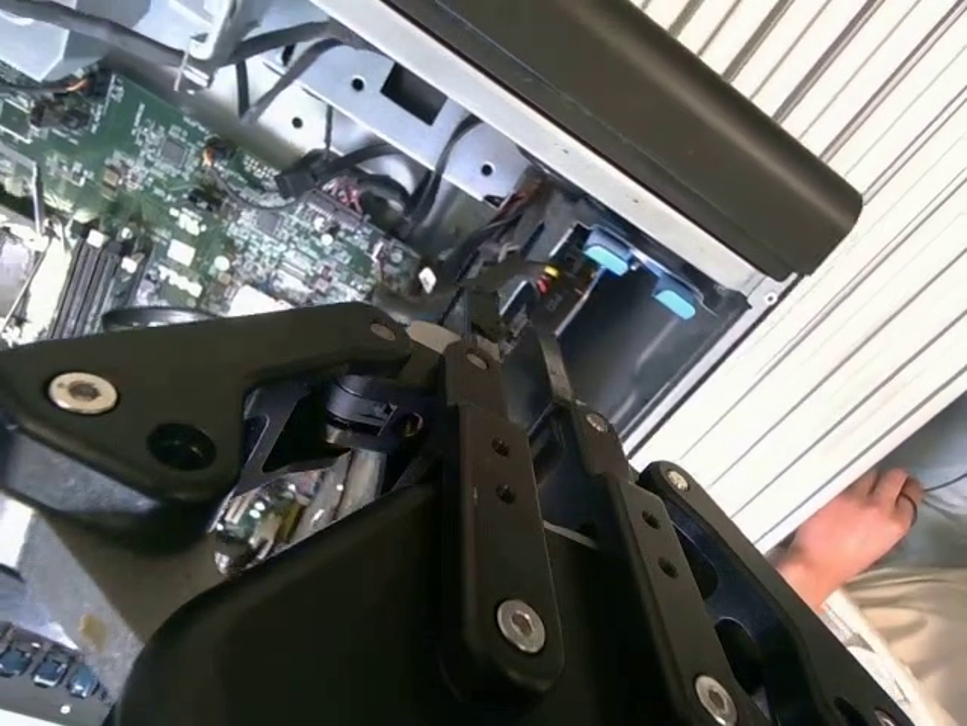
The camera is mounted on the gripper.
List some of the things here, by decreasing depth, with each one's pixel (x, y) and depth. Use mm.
- green circuit board: [126, 162]; 322 mm
- black cable: [383, 186]; 322 mm
- black cable: [313, 171]; 307 mm
- black cable: [65, 85]; 297 mm
- black cable: [461, 257]; 274 mm
- black cable: [298, 34]; 212 mm

